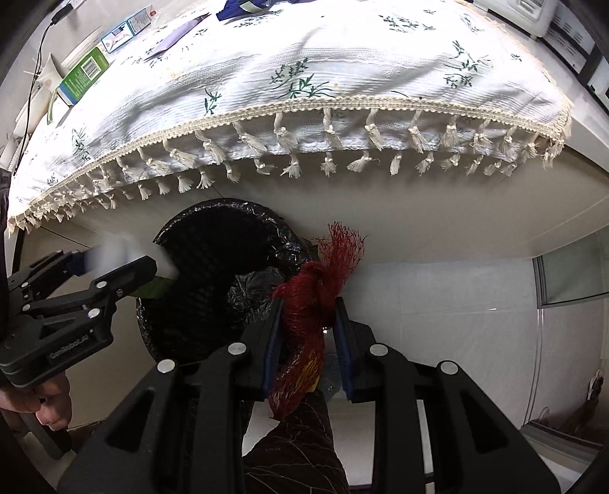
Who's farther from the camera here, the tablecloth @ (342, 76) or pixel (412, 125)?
Pixel (412, 125).
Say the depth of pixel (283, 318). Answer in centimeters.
10.8 centimeters.
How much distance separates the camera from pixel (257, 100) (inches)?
4.7 inches.
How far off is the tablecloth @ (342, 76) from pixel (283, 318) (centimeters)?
13.5 centimeters.
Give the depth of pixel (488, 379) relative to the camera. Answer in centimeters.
70.5 centimeters.
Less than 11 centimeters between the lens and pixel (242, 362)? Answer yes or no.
Yes.
